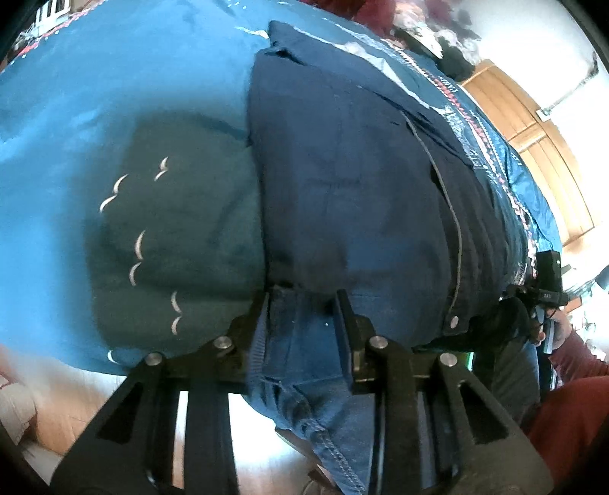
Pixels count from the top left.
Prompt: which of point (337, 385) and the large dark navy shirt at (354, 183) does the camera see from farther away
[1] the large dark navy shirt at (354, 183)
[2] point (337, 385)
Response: 1

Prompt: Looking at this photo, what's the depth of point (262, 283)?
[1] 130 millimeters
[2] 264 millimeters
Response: 1

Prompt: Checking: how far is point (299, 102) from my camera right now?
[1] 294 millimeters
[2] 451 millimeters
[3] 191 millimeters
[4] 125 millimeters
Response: 3

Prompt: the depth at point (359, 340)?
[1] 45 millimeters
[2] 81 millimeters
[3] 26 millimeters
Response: 2

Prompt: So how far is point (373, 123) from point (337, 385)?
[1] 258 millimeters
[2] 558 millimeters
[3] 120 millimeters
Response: 1

